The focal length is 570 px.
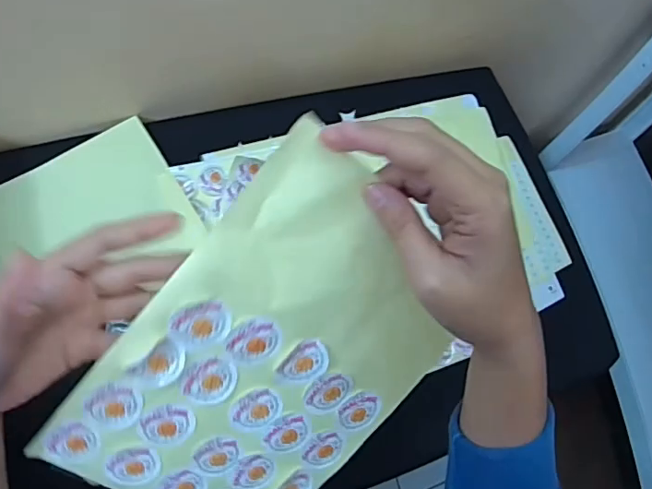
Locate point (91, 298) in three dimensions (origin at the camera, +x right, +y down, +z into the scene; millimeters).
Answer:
(-113, 28, 260)

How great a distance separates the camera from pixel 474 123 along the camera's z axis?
62.3 cm

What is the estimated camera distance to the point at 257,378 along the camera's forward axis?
279 mm

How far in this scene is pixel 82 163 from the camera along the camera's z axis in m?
0.487

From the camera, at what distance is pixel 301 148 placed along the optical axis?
0.244 metres

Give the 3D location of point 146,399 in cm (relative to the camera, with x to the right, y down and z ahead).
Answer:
(-8.2, 7.5, 25.5)

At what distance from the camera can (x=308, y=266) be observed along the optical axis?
10.44 inches

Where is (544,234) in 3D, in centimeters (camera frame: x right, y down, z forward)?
(25.3, -0.6, 62.0)

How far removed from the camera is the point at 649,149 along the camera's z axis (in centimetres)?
110.0

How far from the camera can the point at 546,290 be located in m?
0.594

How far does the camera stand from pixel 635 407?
0.933m

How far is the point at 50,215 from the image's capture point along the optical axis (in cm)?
46.1
